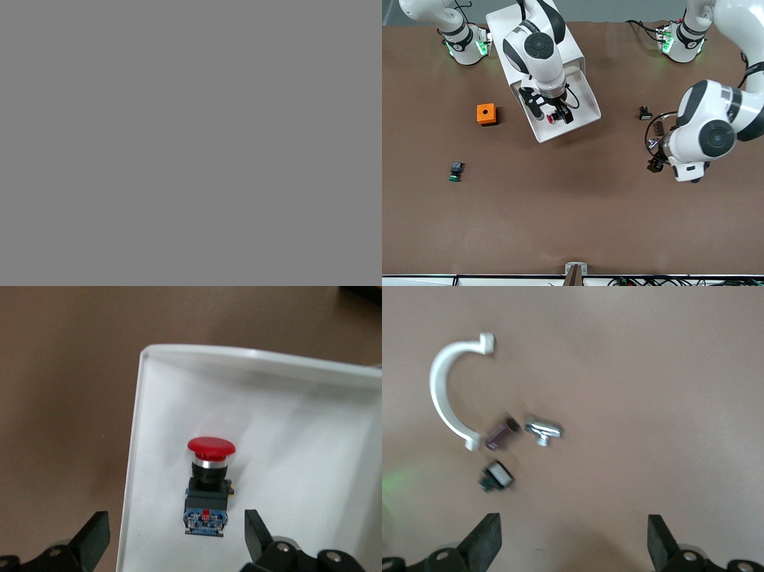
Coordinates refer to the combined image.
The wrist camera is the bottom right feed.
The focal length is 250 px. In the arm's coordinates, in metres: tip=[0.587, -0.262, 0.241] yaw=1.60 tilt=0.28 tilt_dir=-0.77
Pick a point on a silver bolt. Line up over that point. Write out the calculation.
Silver bolt: at (544, 431)
Going straight down, the gripper lands at: (614, 430)
Offset right in the picture: about -0.111 m
Offset up in the picture: about -0.001 m
Picture right, in the arm's axes = (cos(yaw), sin(yaw)) = (cos(1.60), sin(1.60)) = (-0.029, 1.000)
Picture up, in the arm's axes = (-sin(yaw), cos(yaw)) = (-1.000, -0.029)
Move = offset right * picture right + offset up * picture up = -0.111 * (-0.029, 1.000) + (-0.001) * (-1.000, -0.029) = (0.004, -0.111) m
Goal = tip + move = (0.587, -0.262) + (0.004, -0.111) = (0.591, -0.373) m
Length of the move = sqrt(0.004^2 + (-0.111)^2) = 0.111 m
Lined up already (within 0.02 m)? 0.111 >= 0.02, so no
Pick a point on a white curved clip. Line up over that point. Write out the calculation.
White curved clip: at (438, 386)
Going straight down, the gripper lands at: (614, 430)
Offset right in the picture: about -0.301 m
Offset up in the picture: about 0.072 m
Picture right, in the arm's axes = (cos(yaw), sin(yaw)) = (cos(1.60), sin(1.60)) = (-0.029, 1.000)
Picture up, in the arm's axes = (-sin(yaw), cos(yaw)) = (-1.000, -0.029)
Move = offset right * picture right + offset up * picture up = -0.301 * (-0.029, 1.000) + 0.072 * (-1.000, -0.029) = (-0.063, -0.303) m
Goal = tip + move = (0.587, -0.262) + (-0.063, -0.303) = (0.524, -0.565) m
Length of the move = sqrt((-0.063)^2 + (-0.303)^2) = 0.309 m
Lined up already (within 0.02 m)? 0.309 >= 0.02, so no
